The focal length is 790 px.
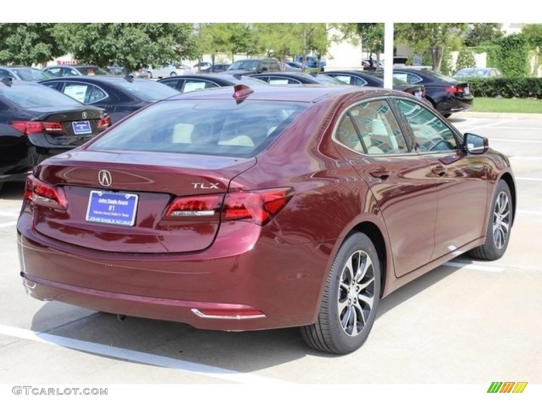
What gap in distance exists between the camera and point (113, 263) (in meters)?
4.15

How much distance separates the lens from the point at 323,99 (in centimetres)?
498

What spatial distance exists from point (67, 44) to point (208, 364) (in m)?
30.9

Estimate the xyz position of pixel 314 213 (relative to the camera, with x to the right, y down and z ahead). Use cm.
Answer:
(23, 6, 425)

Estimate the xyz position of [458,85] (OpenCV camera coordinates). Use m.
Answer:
(5.07, -3.18, 21.41)

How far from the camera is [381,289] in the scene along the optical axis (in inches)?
197

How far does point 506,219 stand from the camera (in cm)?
691

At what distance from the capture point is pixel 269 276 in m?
4.05

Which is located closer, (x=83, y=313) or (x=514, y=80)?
(x=83, y=313)

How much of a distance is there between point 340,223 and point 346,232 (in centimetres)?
7

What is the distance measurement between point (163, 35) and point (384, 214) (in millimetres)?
29652

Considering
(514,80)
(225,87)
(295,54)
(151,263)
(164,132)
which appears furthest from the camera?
(295,54)

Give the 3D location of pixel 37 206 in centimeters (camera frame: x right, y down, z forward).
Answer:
(-135, 2, 459)

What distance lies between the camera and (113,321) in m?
5.22

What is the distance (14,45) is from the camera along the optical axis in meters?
36.7

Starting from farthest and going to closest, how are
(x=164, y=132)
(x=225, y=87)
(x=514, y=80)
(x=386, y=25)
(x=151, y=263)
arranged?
(x=514, y=80), (x=386, y=25), (x=225, y=87), (x=164, y=132), (x=151, y=263)

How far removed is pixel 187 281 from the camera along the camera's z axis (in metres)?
4.02

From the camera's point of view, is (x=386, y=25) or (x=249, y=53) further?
(x=249, y=53)

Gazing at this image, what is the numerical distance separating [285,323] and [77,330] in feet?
5.27

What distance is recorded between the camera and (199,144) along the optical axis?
4648 mm

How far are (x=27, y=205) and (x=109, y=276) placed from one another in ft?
2.94

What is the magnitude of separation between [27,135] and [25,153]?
0.75 feet

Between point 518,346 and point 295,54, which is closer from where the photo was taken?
point 518,346
